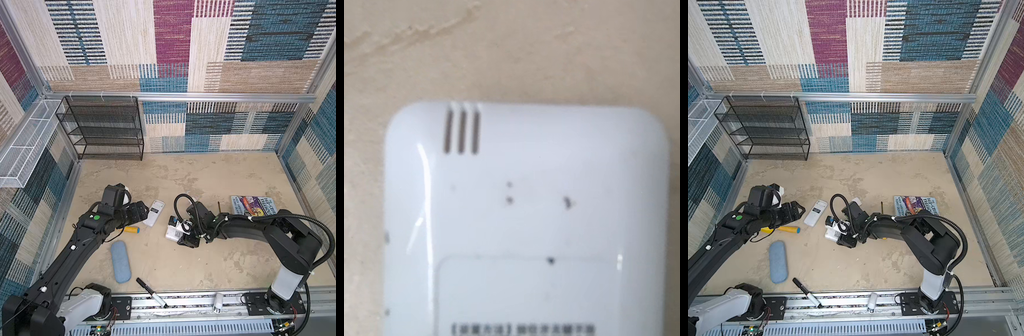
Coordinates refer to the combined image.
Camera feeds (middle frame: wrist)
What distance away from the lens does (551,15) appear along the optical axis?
11.4 cm

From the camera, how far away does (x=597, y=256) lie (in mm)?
70

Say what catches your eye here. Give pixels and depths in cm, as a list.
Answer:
- white remote (524,260): 7.0 cm

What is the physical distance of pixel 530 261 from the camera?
0.07 meters

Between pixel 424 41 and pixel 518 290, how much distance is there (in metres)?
0.07

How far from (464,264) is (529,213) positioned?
0.047 feet

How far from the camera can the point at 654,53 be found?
11.1cm

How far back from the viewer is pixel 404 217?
0.07 meters

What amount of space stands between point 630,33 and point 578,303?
2.93 inches

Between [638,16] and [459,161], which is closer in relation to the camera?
[459,161]

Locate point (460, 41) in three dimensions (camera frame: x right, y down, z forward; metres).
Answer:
(-0.015, -0.033, 0.115)

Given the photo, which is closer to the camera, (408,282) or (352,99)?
(408,282)

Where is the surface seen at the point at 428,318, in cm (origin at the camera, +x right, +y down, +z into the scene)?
(-1.5, 2.5, 7.0)

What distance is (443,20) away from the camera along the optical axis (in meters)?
0.12

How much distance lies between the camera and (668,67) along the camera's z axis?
110 mm

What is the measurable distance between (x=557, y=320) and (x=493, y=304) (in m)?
0.01

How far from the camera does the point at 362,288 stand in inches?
4.15
